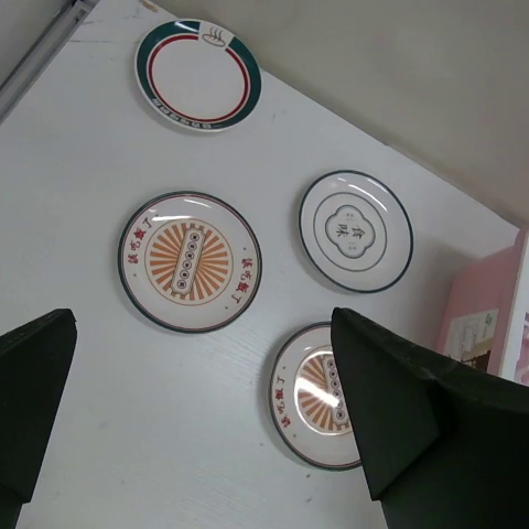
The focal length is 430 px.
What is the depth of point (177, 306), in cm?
52.0
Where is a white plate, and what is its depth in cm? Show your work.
Pixel: (354, 223)
Edge pixels: (321, 179), (391, 284)
Size in the image = √((391 - 321)² + (284 - 179)²) = 126 px
True size ≈ 17.8 cm
Distance = focal length × true size / size in the image = 430 × 17.8 / 126 = 60.7 cm
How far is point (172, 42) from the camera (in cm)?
61.1
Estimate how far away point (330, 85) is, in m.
0.62
